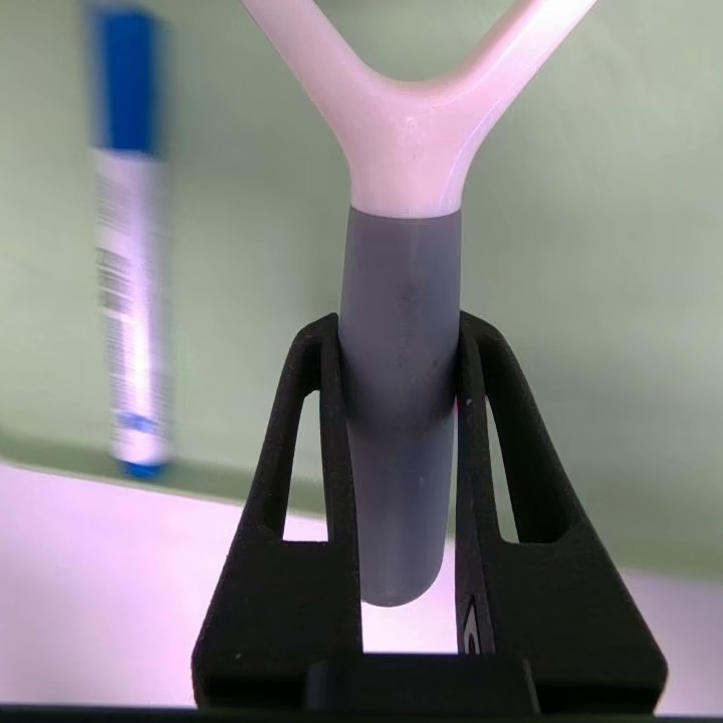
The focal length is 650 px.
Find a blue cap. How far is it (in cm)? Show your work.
Pixel: (130, 103)
Edge pixels: (96, 81), (155, 79)
Size in pixels = √((155 - 96)² + (81 - 79)²) = 59 px
Physical size ≈ 1.6 cm
Depth = focal length × physical size / size in pixels = 650 × 1.6 / 59 = 17.6 cm
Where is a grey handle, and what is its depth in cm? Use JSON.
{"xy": [402, 274], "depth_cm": 9.4}
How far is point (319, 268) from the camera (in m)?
0.20
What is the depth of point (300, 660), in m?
0.06
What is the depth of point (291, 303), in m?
0.20
